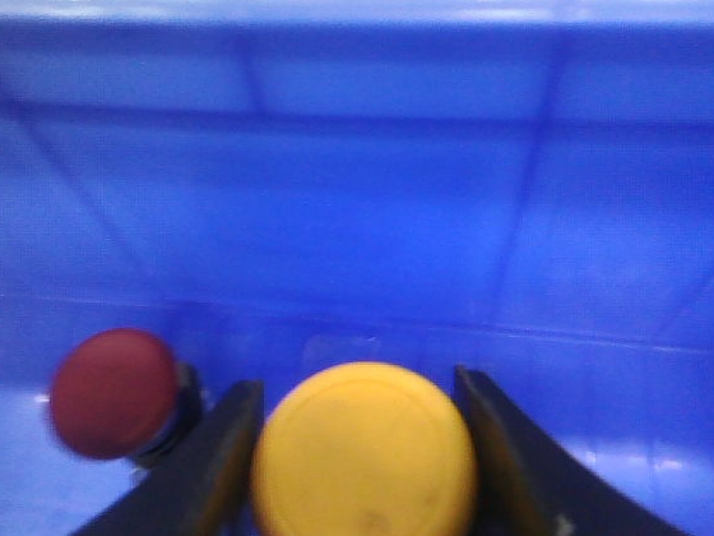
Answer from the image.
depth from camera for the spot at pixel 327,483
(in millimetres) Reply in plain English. 92 millimetres or so.
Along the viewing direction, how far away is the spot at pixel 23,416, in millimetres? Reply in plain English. It's 255 millimetres away.
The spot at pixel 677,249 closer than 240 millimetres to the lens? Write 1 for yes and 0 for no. 1
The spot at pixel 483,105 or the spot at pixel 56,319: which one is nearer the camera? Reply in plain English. That's the spot at pixel 483,105.
